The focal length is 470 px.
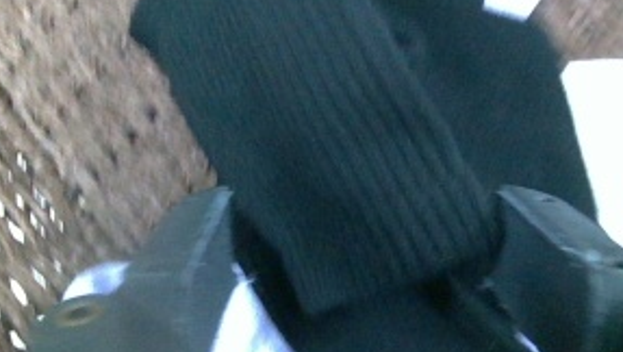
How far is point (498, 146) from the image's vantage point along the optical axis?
145 mm

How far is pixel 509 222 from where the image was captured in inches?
3.58

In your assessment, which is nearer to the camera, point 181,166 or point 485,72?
point 485,72

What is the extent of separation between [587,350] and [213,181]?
0.432ft

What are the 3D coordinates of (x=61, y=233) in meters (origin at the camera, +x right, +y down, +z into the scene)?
(-0.094, 0.022, 0.179)

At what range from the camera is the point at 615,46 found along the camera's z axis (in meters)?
0.16

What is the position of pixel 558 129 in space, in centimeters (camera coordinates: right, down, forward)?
(7.9, -1.5, 15.0)

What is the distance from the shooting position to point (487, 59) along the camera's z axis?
150 millimetres

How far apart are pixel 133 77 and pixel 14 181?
6.1 cm

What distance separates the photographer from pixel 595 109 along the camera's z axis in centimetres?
15.5

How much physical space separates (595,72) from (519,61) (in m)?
0.03

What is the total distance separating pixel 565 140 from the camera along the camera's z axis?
0.15 metres

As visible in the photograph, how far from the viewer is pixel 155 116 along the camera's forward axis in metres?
0.17

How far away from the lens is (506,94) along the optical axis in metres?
0.15

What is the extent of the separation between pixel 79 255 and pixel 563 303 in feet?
0.54

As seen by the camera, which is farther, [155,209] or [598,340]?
[155,209]
